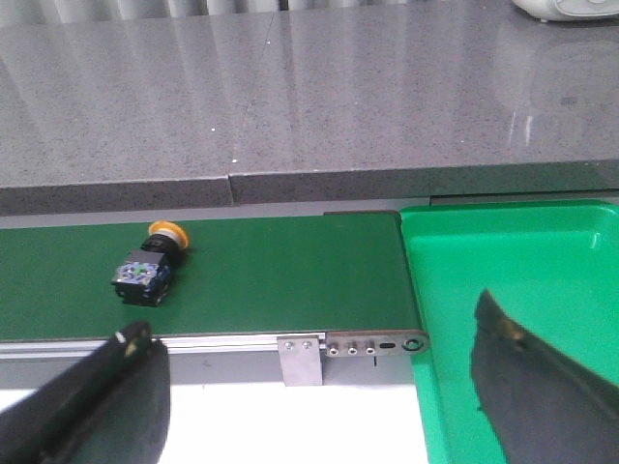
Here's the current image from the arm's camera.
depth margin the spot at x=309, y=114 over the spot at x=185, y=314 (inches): 8.7
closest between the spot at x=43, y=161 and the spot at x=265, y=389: spot at x=265, y=389
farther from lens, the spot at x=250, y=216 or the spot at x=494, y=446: spot at x=250, y=216
